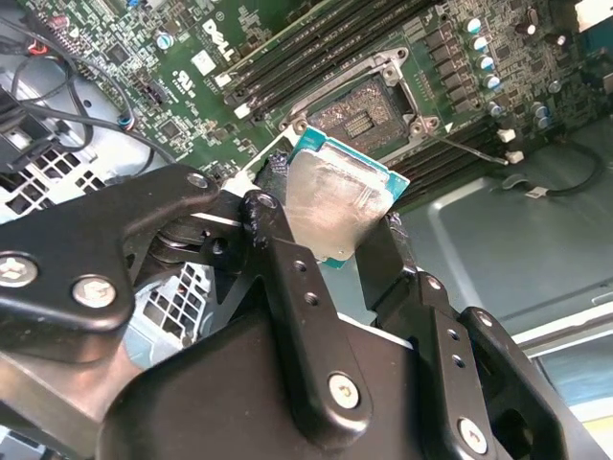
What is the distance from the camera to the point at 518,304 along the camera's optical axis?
21.7 centimetres

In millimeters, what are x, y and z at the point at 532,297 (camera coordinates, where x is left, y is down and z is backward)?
(-130, 40, -215)

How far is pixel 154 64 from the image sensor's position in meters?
0.26

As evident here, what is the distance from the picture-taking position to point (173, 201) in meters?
0.09

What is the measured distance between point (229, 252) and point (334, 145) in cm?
5.5

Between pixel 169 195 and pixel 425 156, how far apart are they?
0.24 metres

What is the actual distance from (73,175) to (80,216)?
264 mm

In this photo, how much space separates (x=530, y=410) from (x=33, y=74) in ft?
1.12

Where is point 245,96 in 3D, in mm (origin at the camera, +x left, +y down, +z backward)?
(40, -91, -261)

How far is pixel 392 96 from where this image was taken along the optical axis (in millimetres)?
266

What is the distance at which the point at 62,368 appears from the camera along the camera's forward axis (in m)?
0.06

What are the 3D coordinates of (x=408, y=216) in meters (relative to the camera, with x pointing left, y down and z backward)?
(-0.087, -0.010, -0.321)

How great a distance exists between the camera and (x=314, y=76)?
0.853 ft

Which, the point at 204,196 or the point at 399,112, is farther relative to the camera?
the point at 399,112

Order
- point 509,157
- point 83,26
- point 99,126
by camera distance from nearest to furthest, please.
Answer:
point 83,26
point 509,157
point 99,126

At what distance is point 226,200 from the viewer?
4.49 inches

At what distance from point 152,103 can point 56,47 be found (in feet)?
0.21

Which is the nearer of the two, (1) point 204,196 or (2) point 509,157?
(1) point 204,196

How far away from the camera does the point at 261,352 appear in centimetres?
7.0

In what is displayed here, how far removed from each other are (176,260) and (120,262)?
0.03 meters

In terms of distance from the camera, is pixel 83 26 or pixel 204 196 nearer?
pixel 204 196

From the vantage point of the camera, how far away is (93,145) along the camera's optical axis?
12.16 inches

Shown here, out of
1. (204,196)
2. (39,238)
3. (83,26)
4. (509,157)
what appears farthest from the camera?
(509,157)
